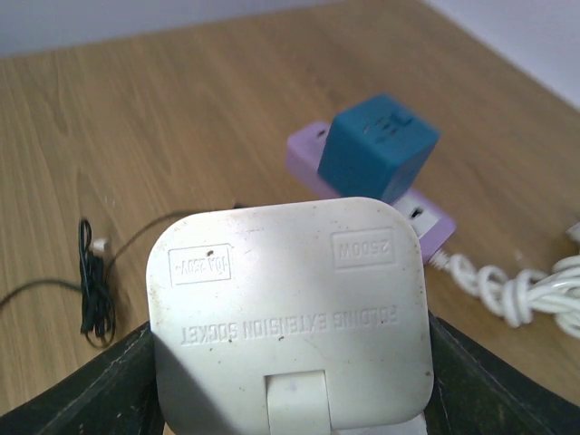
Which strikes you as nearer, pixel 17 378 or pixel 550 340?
pixel 17 378

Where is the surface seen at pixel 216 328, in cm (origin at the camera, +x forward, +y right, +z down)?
(8.0, -1.7, 2.5)

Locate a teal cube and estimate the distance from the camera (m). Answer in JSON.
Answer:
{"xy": [381, 149], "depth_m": 0.236}

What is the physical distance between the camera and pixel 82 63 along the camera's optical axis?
40.5cm

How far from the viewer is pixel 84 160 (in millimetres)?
323

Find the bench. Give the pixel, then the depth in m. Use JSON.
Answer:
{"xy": [181, 118], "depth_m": 0.368}

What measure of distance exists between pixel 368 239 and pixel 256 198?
0.795 feet

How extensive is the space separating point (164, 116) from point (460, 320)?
334 millimetres

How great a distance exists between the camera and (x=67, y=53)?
0.413 meters

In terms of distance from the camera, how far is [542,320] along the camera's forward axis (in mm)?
277

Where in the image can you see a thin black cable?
(91, 290)

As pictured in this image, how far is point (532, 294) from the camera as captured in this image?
0.249 m

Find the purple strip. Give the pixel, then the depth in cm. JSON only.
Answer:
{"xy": [435, 222], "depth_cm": 28.3}

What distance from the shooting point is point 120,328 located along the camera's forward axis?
24.1cm

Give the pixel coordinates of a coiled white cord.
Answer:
[530, 294]

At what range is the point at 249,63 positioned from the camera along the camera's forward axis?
43.7 cm

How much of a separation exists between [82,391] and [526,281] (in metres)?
0.282

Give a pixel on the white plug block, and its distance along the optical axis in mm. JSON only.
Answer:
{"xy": [285, 299], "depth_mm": 81}

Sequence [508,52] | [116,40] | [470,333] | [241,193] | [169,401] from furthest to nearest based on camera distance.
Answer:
[508,52] → [116,40] → [241,193] → [470,333] → [169,401]

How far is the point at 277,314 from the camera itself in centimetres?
8.1

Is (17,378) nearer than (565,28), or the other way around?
(17,378)

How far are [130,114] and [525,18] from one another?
0.541 meters

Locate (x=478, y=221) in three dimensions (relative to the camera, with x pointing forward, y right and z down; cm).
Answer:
(32.8, 17.4, 0.2)
